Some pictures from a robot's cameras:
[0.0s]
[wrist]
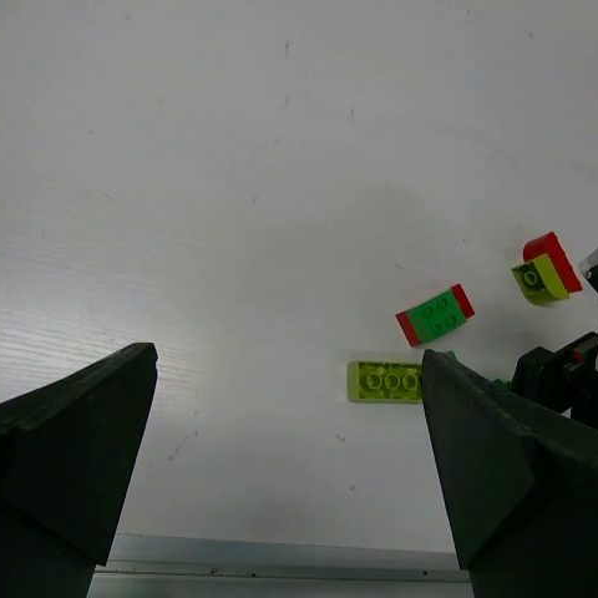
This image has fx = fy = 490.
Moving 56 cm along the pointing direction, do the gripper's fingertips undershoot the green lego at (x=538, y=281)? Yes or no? no
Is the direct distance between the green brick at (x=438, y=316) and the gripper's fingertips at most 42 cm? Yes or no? yes
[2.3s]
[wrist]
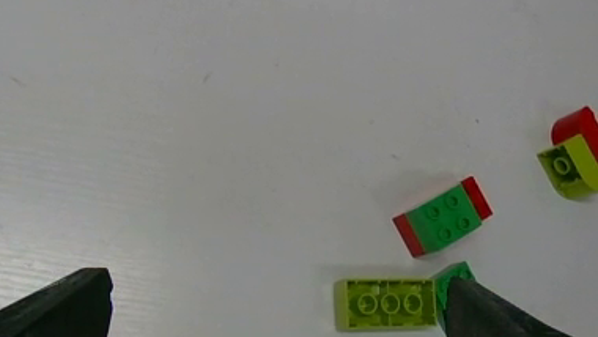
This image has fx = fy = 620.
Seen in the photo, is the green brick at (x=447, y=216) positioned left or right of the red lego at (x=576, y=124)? left
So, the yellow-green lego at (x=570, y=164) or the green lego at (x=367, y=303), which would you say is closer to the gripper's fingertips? the green lego
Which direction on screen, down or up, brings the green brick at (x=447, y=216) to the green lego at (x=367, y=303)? down
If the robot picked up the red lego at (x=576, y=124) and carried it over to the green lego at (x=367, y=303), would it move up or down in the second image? down
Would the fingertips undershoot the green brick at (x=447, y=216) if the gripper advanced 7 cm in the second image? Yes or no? yes
